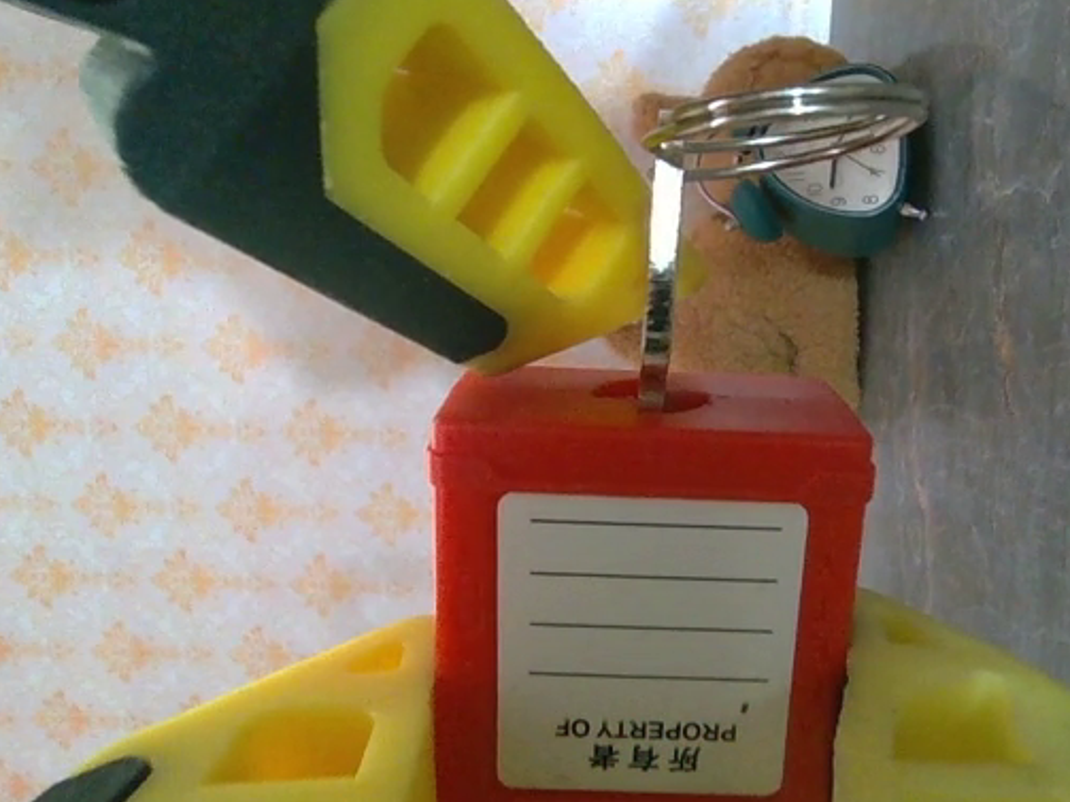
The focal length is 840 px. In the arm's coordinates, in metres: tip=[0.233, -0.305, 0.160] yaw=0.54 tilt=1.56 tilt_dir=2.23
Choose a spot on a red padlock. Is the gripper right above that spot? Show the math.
Red padlock: at (651, 605)
Spot straight below the gripper: right of the image
Gap right in the image ≈ 0.022 m (measured parallel to the ground, though from here the point appears left of the landing spot)
Gap up in the image ≈ -0.012 m
Image right, in the arm's axes = (cos(yaw), sin(yaw)) = (cos(0.54), sin(0.54)) = (0.858, 0.514)
Image up, in the arm's axes = (-sin(yaw), cos(yaw)) = (-0.514, 0.858)
Move = gap right × image right + gap up × image up = 0.022 × (0.858, 0.514) + (-0.012) × (-0.514, 0.858) = (0.025, 0.001) m
New position = tip + move = (0.233, -0.305) + (0.025, 0.001) = (0.258, -0.304) m
Length of the move = √(0.025² + 0.001²) = 0.025 m
Lined up (within 0.02 m)? 0.025 ≥ 0.02, so no
